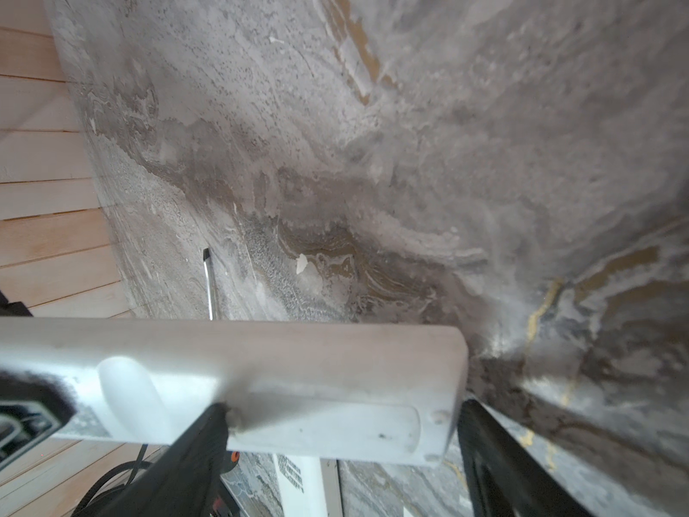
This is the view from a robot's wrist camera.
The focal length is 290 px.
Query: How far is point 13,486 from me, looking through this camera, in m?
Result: 0.512 metres
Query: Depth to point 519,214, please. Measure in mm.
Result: 79 millimetres
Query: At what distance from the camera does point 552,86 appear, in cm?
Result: 6.8 centimetres
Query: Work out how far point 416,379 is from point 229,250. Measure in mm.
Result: 155 millimetres
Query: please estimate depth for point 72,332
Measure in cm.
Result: 9.5 centimetres
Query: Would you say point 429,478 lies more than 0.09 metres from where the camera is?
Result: Yes
